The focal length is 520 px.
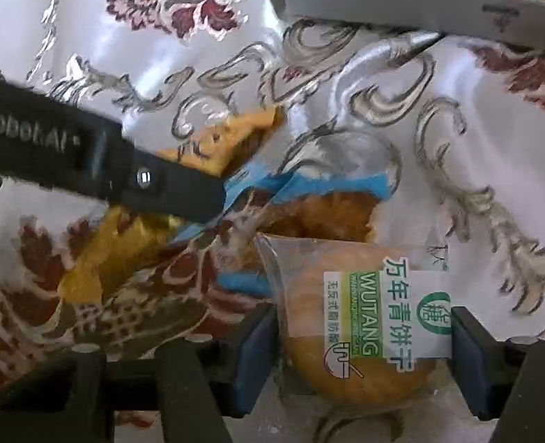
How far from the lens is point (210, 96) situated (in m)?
0.331

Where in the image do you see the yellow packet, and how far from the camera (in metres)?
(113, 250), 0.178 metres

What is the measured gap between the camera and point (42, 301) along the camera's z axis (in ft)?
0.726

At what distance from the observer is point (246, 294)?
0.762ft

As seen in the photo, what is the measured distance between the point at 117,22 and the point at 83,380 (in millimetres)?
346

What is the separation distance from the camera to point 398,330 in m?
0.125

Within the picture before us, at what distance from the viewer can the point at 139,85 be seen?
0.348 m

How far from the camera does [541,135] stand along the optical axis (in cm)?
23.8

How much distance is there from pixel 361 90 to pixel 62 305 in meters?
0.194

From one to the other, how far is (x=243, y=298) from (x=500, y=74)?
0.191m

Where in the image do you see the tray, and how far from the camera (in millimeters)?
(496, 19), 285 millimeters

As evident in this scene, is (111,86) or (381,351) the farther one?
(111,86)

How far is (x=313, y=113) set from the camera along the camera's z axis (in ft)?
0.925

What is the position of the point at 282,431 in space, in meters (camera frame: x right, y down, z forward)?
(0.001, 0.069, 0.162)

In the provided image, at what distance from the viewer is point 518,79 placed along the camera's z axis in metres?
0.262

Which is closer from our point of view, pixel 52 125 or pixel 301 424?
pixel 52 125

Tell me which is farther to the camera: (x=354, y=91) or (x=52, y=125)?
(x=354, y=91)

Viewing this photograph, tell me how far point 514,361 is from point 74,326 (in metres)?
0.180

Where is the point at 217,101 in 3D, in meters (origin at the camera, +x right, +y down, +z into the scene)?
(-0.036, -0.075, 0.325)
